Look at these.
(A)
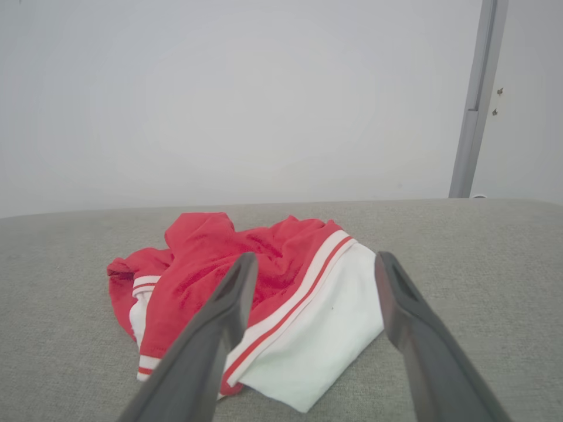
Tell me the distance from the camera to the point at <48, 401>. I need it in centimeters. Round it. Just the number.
22

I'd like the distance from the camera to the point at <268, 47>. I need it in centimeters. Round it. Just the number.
52

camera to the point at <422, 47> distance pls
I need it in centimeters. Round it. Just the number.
48

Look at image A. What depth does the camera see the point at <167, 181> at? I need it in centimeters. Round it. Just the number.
67

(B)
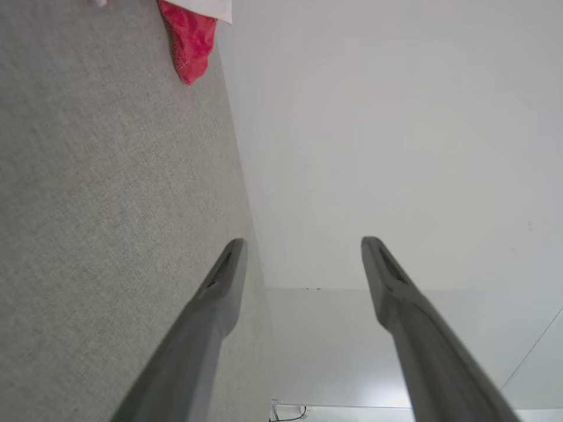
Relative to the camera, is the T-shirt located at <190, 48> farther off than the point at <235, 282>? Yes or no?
Yes

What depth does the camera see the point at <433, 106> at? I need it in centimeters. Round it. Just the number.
52

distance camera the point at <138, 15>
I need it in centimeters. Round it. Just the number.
20

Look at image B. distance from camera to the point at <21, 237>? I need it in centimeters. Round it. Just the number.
13

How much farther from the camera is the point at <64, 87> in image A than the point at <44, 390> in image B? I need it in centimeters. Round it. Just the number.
46

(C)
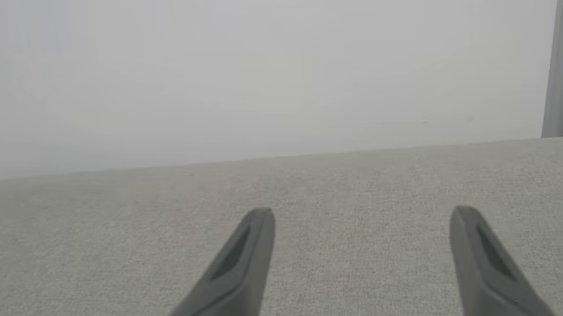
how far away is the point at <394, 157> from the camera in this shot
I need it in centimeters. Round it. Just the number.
43

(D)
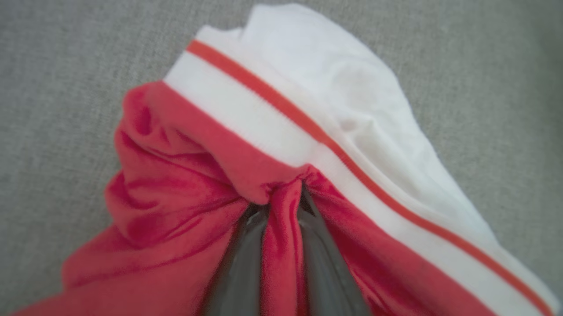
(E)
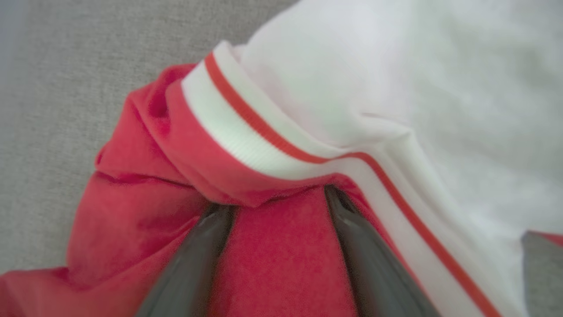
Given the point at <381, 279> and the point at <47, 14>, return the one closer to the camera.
point at <381, 279>

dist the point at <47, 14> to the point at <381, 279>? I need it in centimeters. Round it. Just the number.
19

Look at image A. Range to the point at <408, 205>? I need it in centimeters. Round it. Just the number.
40

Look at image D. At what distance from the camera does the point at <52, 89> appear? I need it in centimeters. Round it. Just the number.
9

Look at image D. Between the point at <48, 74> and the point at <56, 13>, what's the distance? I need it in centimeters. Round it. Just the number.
3

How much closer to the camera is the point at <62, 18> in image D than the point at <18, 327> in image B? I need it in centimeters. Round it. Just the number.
4

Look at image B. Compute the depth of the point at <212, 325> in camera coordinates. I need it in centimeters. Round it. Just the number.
7

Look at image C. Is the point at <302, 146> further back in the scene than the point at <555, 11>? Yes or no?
Yes

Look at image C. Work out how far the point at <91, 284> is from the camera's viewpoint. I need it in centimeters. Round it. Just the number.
35

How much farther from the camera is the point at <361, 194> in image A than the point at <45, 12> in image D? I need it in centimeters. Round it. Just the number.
53

